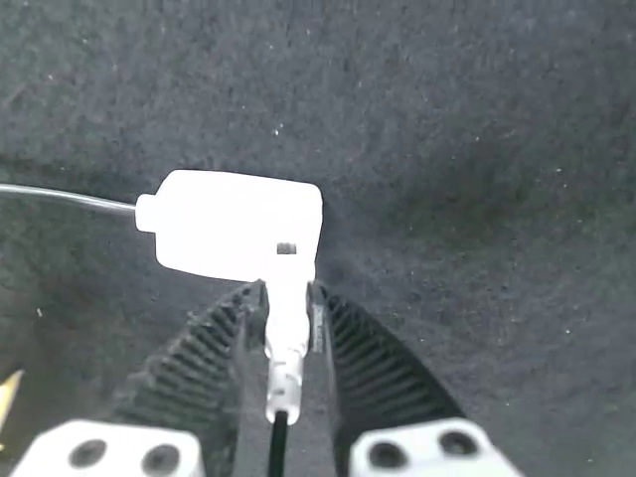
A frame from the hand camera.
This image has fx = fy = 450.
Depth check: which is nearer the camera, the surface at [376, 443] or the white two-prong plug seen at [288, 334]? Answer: the surface at [376, 443]
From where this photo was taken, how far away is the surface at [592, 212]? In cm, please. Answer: 13.9cm
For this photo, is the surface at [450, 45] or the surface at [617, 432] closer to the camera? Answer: the surface at [450, 45]
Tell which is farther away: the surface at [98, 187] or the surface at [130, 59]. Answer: the surface at [98, 187]
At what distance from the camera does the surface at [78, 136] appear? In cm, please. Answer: 13.8cm
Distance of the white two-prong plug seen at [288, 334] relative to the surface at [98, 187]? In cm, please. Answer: 8.3cm
